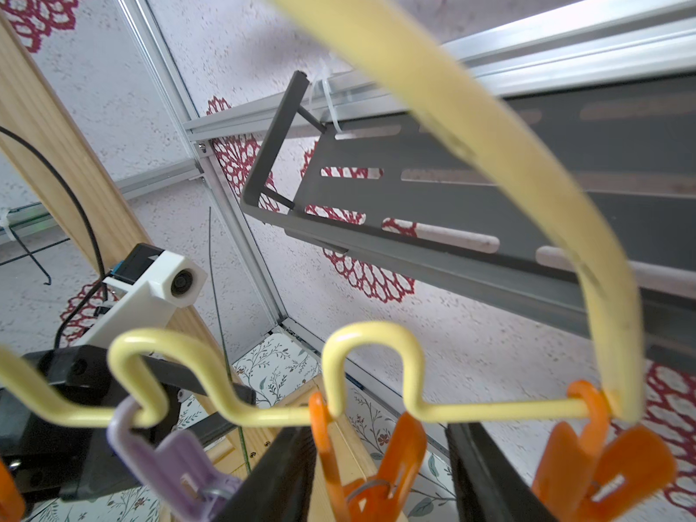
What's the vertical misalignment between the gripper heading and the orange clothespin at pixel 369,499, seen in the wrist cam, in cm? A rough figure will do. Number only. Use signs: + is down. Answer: 2
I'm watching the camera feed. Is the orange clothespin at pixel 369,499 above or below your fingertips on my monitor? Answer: below
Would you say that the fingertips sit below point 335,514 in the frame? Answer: no
